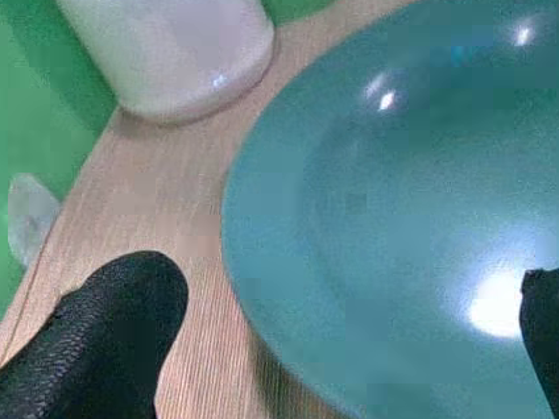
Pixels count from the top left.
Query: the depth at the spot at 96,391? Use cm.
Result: The depth is 6.7 cm.
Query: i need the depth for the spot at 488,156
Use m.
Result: Depth: 0.202 m.
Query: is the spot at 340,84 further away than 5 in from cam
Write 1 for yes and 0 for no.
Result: 1
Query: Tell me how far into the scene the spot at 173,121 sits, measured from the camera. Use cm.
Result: Maybe 32.6 cm.
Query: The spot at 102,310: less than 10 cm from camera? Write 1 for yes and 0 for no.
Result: 1
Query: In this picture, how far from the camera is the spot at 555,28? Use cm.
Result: I'd say 22.6 cm.
